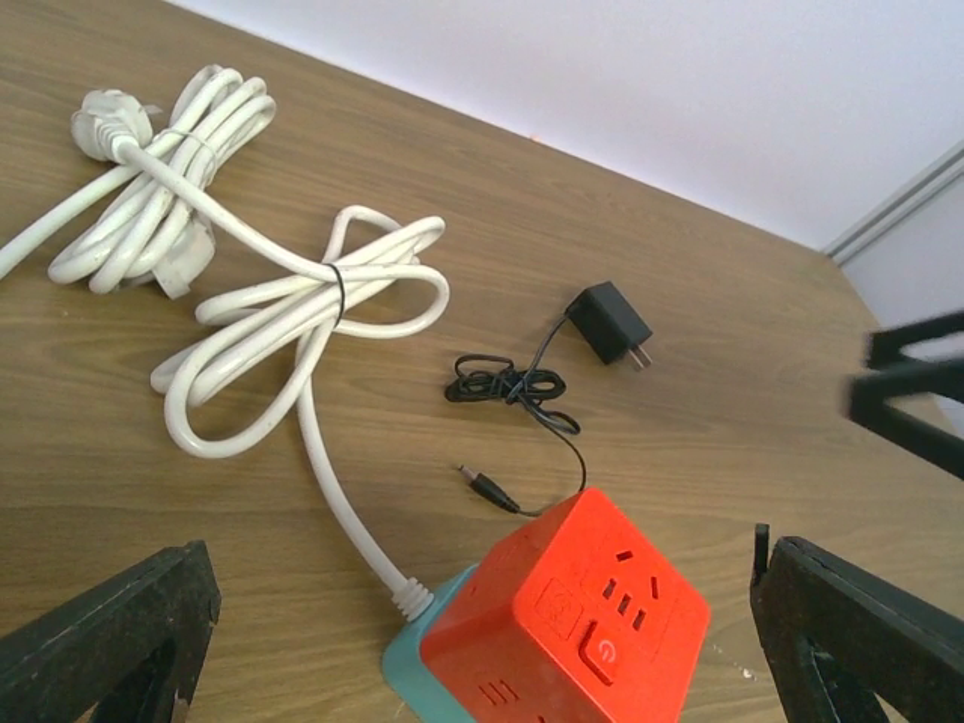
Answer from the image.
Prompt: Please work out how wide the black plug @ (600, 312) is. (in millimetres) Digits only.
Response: 39

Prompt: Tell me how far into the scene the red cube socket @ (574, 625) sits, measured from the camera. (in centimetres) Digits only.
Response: 16.3

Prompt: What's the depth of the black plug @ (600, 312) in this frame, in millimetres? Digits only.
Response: 390

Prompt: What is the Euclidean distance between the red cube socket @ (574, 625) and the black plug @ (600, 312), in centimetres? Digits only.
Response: 25.7

